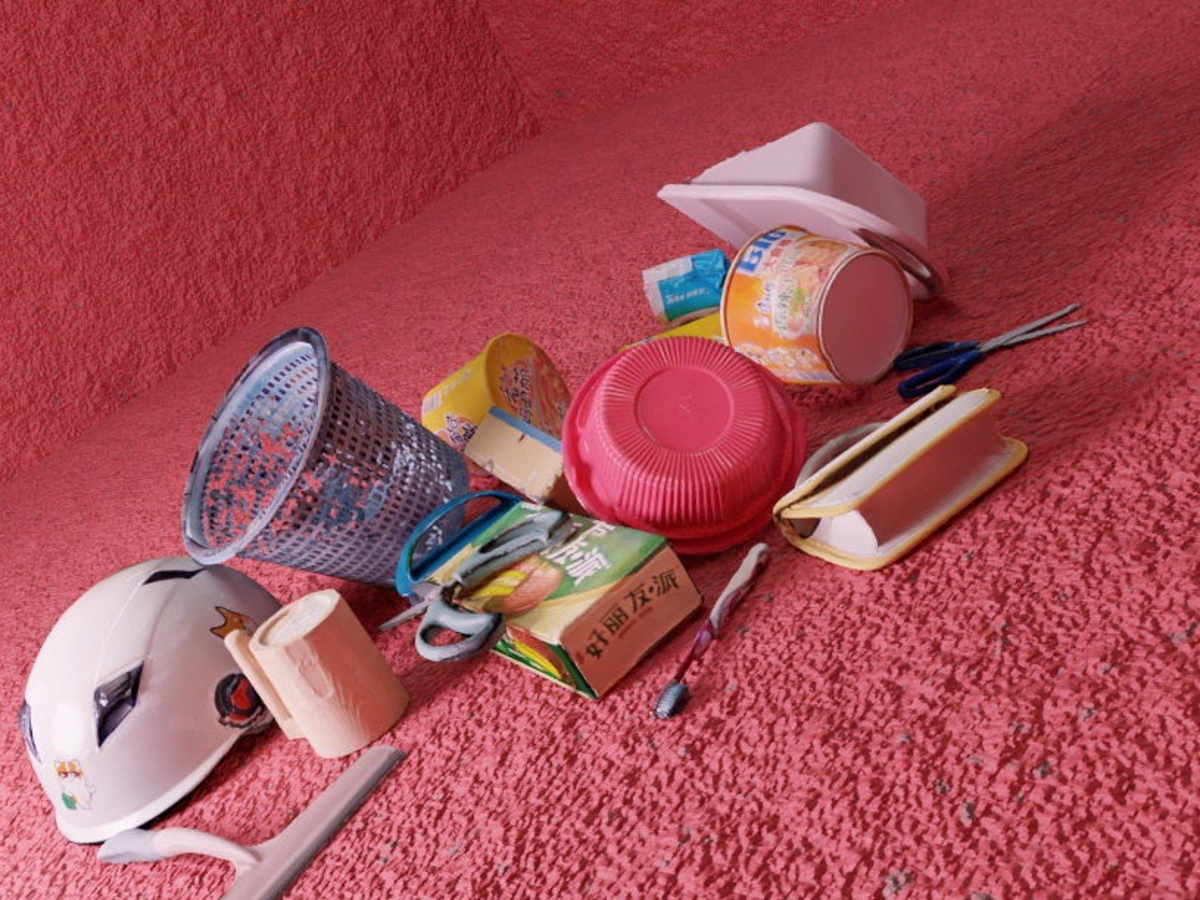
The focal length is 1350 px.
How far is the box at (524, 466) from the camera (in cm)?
119.8
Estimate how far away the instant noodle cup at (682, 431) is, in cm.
104.7
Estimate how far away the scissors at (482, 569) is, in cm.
99.6
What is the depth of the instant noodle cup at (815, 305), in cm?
120.5
